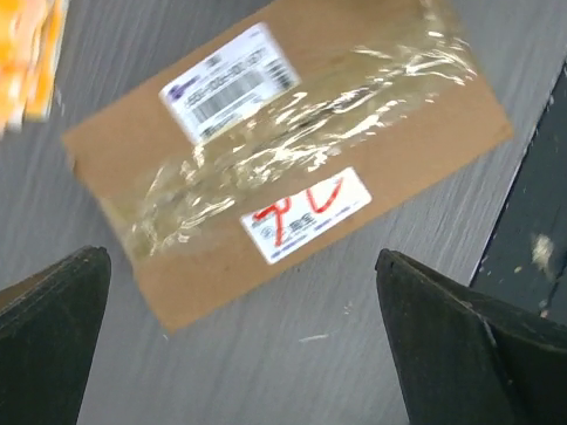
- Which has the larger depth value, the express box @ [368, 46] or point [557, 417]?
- The express box @ [368, 46]
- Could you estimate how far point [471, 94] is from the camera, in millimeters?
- 280 millimeters
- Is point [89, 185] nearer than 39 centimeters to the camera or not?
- Yes
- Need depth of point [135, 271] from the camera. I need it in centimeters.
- 29.3 centimeters
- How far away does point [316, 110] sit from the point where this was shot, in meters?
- 0.283 meters
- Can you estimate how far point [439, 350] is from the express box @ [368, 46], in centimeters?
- 21.9 centimeters
